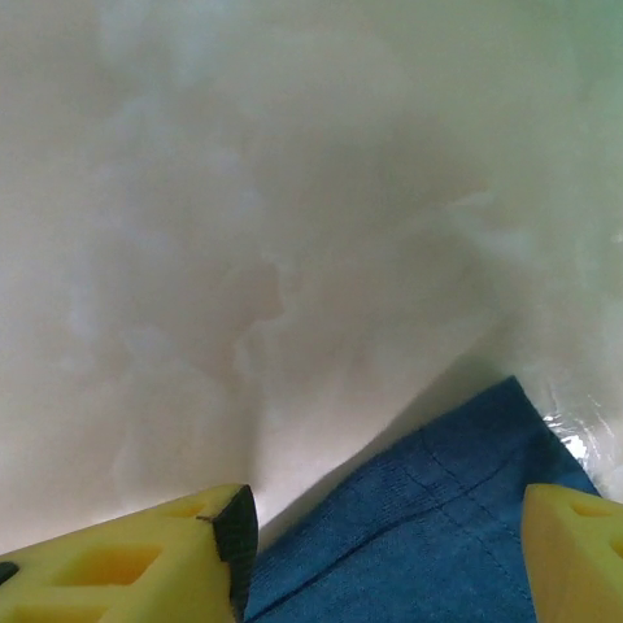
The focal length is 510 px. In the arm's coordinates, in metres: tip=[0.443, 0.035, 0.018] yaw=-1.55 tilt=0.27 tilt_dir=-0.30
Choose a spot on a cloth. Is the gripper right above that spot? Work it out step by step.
Cloth: pixel (415, 539)
Spot straight below the gripper: (385, 488)
Gap right in the picture: about 0.006 m
Gap up in the picture: about -0.011 m
Picture right, in the arm's axes = (cos(yaw), sin(yaw)) = (cos(-1.55), sin(-1.55)) = (0.021, -1.000)
Picture up, in the arm's axes = (-sin(yaw), cos(yaw)) = (1.000, 0.021)
Move = gap right * picture right + gap up * picture up = 0.006 * (0.021, -1.000) + (-0.011) * (1.000, 0.021) = (-0.011, -0.006) m
Target = tip + move = (0.443, 0.035) + (-0.011, -0.006) = (0.432, 0.029) m
Length of the move = sqrt((-0.011)^2 + (-0.006)^2) = 0.013 m
Lined up (within 0.02 m)? 0.013 < 0.02, so yes
